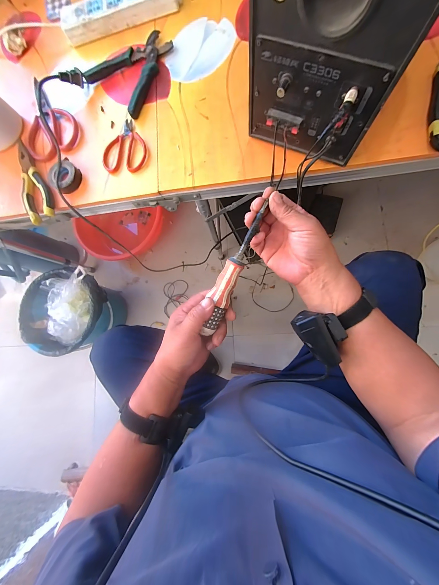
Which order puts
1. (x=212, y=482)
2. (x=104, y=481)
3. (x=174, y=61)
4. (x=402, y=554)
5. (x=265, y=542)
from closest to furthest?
(x=402, y=554)
(x=265, y=542)
(x=212, y=482)
(x=104, y=481)
(x=174, y=61)

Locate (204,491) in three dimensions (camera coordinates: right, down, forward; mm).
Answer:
(-14, 182, 199)

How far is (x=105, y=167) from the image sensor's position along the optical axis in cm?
39.9

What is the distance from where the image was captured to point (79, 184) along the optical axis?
403 millimetres

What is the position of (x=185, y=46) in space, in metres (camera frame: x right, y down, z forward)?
(-0.063, -0.458, 0.404)

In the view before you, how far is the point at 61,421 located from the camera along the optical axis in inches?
42.19

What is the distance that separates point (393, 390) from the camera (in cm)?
24.9

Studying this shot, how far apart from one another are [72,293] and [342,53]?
0.833 meters

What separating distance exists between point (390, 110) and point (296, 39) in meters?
0.235

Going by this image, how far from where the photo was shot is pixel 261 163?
0.361m

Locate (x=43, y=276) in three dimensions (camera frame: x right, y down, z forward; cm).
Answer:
(-60.7, -5.5, 74.8)

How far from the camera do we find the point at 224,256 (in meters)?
0.906

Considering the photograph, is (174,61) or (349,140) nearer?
(349,140)

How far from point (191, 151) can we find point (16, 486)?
1473mm

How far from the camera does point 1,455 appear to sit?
985 millimetres

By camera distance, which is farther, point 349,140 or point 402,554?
point 349,140

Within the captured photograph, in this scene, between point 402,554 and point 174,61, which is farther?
point 174,61

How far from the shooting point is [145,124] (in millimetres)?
398

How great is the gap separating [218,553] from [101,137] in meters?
0.582

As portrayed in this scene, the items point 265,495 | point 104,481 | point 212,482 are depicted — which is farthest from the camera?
point 104,481

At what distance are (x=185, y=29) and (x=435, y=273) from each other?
96.5cm

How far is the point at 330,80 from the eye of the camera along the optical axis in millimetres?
243

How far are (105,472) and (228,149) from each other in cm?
50.4
